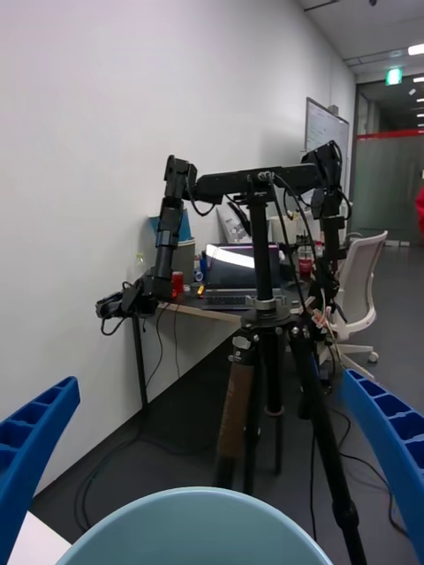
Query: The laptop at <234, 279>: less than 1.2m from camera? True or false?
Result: False.
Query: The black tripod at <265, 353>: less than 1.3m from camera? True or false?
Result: True.
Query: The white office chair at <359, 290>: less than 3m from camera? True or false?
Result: True.
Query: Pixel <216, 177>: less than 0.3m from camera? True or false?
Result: False.
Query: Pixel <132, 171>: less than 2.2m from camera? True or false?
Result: True.
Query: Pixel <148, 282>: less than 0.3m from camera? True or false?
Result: False.
